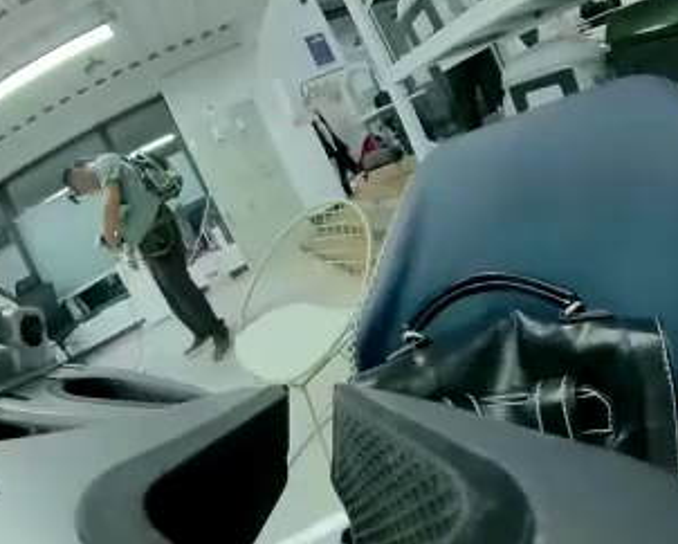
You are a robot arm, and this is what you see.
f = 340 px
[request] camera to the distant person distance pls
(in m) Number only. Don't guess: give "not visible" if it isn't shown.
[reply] 1.91
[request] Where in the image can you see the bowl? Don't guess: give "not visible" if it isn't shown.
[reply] not visible
